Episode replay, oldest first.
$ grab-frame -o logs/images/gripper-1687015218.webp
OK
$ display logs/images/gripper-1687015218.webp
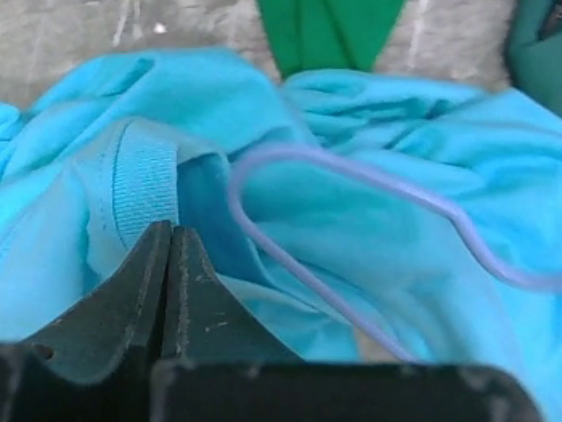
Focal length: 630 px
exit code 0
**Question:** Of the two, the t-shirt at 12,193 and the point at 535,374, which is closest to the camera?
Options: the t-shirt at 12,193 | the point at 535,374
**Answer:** the t-shirt at 12,193

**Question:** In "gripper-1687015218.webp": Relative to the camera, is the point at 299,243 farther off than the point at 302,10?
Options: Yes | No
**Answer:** No

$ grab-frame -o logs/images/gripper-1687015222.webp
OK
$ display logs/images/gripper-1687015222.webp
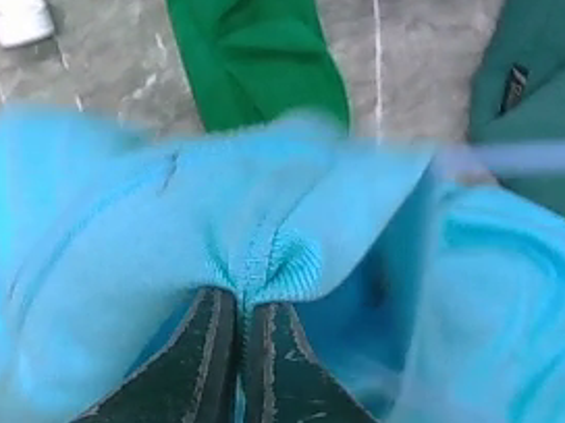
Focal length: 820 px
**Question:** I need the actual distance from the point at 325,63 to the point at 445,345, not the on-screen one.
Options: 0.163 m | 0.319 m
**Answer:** 0.163 m

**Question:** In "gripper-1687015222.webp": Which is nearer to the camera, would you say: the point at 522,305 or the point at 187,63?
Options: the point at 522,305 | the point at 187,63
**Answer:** the point at 522,305

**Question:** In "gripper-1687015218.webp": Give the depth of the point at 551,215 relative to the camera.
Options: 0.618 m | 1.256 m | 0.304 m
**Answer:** 0.304 m

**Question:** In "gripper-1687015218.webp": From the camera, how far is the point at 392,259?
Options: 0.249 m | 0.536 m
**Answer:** 0.249 m

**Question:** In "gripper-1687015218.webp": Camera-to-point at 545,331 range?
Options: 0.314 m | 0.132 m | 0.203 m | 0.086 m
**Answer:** 0.314 m

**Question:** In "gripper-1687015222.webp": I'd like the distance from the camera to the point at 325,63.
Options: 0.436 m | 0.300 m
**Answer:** 0.436 m

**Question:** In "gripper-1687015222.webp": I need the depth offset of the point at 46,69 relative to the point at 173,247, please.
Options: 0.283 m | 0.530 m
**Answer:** 0.283 m

